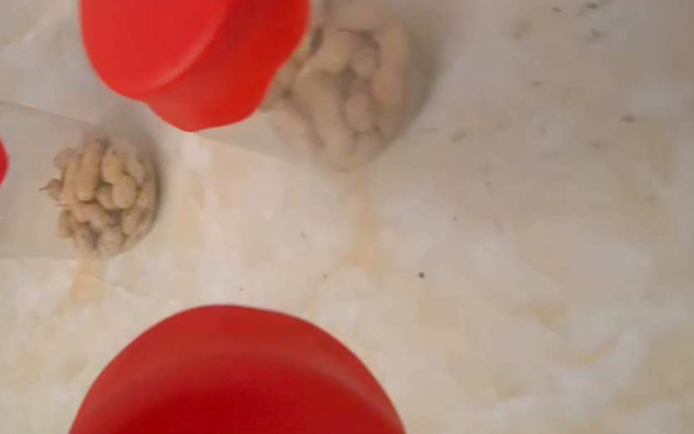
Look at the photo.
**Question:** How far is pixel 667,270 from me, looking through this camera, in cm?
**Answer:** 20.9 centimeters

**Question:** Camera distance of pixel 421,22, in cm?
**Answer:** 25.4 centimeters

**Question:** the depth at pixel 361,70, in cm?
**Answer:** 19.8 centimeters

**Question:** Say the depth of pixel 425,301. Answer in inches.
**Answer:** 9.6 inches

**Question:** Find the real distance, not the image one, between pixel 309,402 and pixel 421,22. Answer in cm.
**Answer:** 20.9 centimeters

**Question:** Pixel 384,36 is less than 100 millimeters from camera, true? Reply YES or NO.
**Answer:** NO

